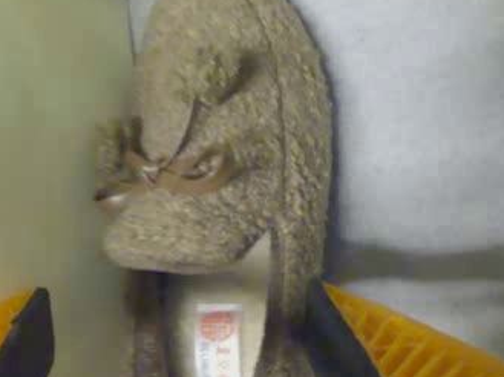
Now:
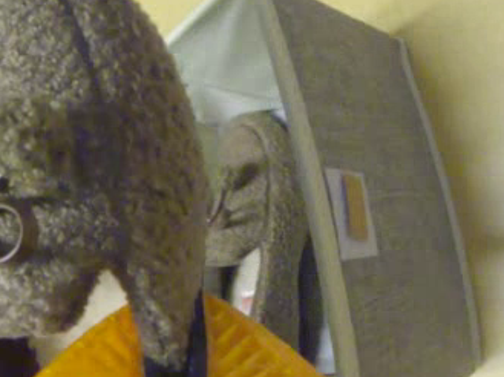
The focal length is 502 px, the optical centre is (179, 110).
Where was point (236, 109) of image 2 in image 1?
out of view
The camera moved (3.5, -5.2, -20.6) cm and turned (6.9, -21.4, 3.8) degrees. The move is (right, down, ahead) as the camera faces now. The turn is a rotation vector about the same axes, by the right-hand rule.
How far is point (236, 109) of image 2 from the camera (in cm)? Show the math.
In image 1: out of view, so can't triangulate
Depth: about 38.7 cm
